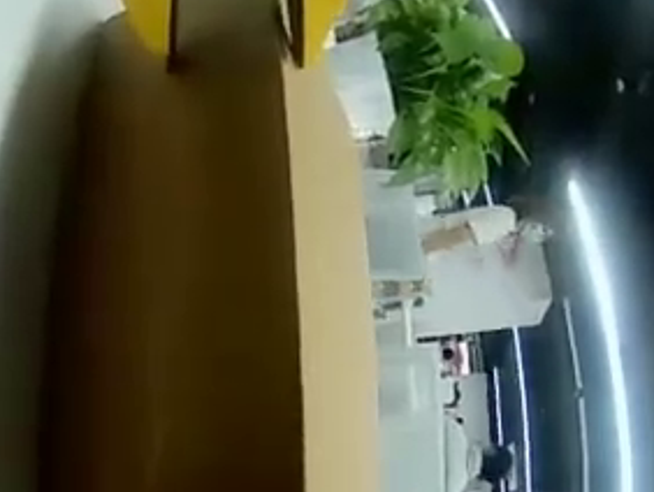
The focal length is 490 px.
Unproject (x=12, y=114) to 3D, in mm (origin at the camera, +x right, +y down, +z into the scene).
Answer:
(-119, -57, 160)

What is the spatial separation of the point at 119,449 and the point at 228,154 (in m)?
0.093

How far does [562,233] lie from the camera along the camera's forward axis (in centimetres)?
473.2

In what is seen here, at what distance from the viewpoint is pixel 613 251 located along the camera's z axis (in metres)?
3.562

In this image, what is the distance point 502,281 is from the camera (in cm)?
516.8

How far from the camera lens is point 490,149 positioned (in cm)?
76.2

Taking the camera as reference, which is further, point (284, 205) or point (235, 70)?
point (235, 70)

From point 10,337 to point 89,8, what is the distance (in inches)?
7.16

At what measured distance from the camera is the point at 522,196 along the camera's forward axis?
16.783 feet

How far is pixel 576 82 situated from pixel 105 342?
4473 mm

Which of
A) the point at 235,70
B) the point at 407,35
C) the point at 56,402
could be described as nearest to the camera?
the point at 56,402

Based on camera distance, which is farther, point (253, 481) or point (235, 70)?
point (235, 70)

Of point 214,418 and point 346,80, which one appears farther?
point 346,80

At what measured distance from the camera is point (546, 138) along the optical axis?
4.451 metres

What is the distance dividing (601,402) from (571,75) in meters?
2.840

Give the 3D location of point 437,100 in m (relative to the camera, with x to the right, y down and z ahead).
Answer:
(0.166, -0.212, 0.685)

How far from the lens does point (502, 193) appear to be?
17.600 feet

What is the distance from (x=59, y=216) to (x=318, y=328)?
120mm

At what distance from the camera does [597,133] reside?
140.40 inches

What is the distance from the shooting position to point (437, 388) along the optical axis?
1.154 m

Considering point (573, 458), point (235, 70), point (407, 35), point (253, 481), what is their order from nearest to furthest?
point (253, 481), point (235, 70), point (407, 35), point (573, 458)

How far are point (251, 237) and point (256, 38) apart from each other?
8.0 centimetres

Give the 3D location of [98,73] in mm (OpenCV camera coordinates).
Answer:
(-94, -79, 188)
